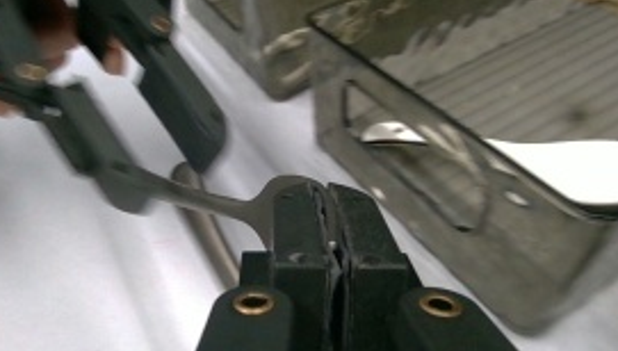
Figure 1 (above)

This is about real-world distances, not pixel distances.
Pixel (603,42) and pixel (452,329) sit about 0.337 m from each other.
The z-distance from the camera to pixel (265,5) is 0.265 m.
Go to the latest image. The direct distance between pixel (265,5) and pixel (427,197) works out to 0.135 m.
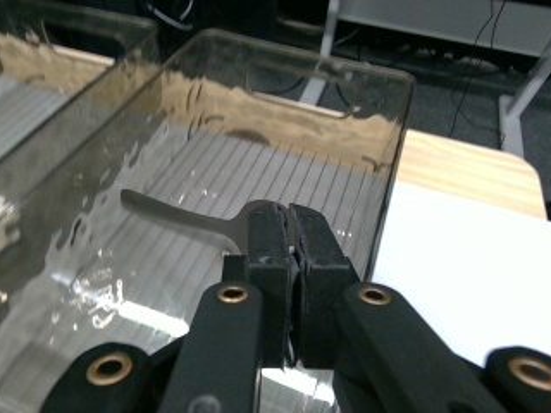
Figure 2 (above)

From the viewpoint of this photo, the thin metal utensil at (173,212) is 0.245 m away.
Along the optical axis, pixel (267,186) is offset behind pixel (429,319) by 0.057 m.
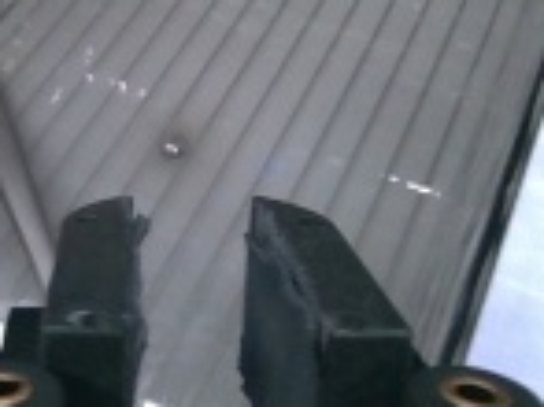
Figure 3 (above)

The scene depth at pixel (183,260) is 0.208 m.
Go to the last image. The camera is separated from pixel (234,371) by 0.193 m.
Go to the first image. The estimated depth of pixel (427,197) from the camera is 0.210 m.
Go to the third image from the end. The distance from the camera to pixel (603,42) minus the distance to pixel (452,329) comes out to 0.271 m.
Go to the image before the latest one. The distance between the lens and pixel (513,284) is 0.238 m.
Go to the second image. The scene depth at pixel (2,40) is 0.317 m.
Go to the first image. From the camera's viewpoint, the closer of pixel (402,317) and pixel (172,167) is pixel (402,317).
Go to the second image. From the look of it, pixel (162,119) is 0.253 m from the camera.
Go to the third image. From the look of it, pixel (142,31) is 0.253 m from the camera.
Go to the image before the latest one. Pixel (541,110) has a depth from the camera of 1.592 m.
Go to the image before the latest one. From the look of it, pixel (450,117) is 1.532 m from the camera.
